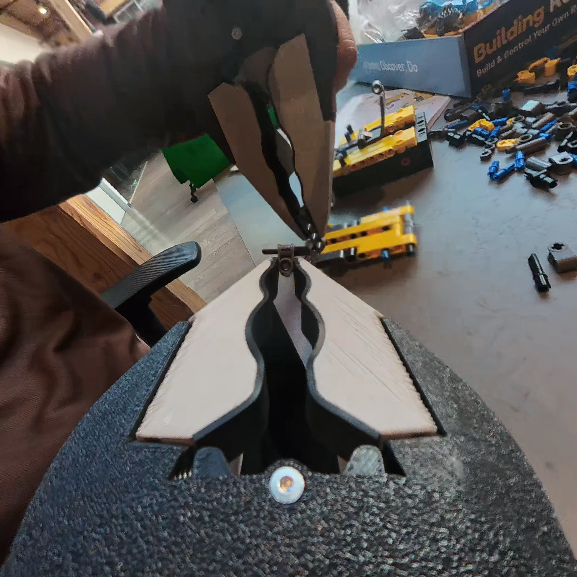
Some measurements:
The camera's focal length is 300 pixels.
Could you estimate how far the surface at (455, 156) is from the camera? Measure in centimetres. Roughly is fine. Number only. 25
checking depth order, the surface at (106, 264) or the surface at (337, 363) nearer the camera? surface at (337, 363)
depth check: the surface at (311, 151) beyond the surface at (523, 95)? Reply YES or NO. NO
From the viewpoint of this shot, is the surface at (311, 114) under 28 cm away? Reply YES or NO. YES
